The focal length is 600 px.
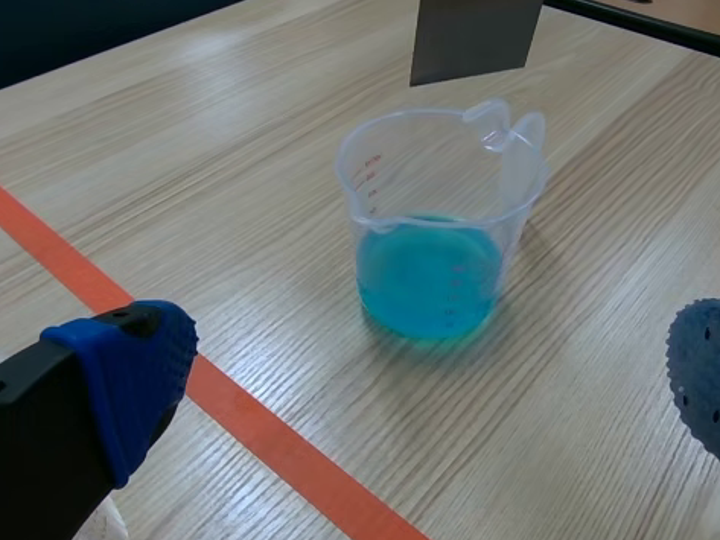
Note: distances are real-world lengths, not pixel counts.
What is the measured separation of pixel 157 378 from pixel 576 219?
1.077 ft

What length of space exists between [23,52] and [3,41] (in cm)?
1.6

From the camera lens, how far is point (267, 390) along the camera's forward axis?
289 mm

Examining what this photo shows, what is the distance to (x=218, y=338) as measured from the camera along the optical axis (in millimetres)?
314

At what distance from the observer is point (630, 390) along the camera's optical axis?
0.283 meters

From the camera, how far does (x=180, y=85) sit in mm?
515

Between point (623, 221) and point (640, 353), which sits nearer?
point (640, 353)

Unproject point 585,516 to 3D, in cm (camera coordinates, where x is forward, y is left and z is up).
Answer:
(23.9, -9.4, -10.3)

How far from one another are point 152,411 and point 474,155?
0.807 feet

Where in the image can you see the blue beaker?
[433, 227]

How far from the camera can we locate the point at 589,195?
0.393m

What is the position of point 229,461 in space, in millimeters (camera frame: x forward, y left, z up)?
(263, 58, -85)

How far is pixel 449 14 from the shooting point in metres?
0.314

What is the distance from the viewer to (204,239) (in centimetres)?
37.2

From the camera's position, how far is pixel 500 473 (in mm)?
255

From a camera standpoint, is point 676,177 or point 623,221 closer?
point 623,221

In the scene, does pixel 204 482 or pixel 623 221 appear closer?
pixel 204 482

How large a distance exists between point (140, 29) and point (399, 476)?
540 millimetres
